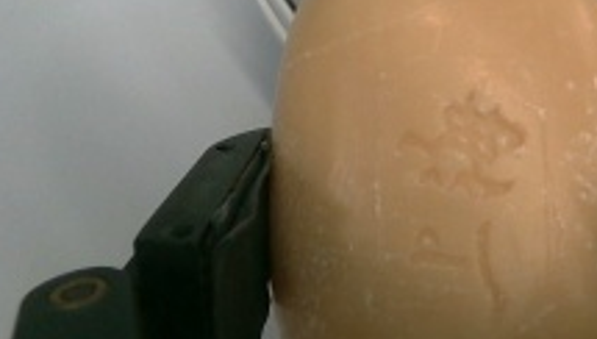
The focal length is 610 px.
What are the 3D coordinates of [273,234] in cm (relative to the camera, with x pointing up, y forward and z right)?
(-0.9, 8.5, -0.3)

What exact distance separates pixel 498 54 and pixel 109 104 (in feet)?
0.482

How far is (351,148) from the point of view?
0.074 meters

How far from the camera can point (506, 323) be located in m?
0.069

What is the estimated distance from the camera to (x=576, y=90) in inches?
2.78

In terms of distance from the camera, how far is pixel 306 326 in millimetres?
80

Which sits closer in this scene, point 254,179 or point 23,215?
point 254,179

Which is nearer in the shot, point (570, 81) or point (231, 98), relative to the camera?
point (570, 81)

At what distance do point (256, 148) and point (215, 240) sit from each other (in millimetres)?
23

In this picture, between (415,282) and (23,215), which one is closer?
(415,282)

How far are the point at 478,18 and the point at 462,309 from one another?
0.036 m

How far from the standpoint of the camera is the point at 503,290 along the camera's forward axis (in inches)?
2.70

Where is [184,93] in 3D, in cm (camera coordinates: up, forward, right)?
(2.4, 19.3, -3.4)

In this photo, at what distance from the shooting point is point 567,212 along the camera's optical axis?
0.069 m

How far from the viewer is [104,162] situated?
0.627ft

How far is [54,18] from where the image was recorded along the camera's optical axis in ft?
0.653

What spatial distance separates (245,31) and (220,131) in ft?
0.108

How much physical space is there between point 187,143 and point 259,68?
32 millimetres

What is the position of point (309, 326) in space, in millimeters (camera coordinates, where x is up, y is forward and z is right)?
(-20, 80, 2)

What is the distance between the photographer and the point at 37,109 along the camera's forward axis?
19.5 cm

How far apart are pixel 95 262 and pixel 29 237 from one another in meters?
0.021
